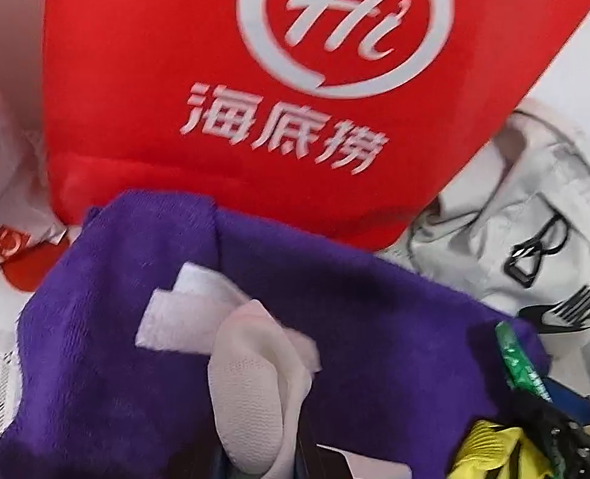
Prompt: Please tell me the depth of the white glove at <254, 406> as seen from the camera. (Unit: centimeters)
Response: 8.7

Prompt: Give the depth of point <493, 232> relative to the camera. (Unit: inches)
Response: 9.8

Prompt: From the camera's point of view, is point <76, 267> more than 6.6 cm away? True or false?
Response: True.

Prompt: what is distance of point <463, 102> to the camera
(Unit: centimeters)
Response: 16.7

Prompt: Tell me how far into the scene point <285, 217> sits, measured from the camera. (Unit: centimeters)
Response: 21.3

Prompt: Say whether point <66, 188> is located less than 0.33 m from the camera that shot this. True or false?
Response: True.

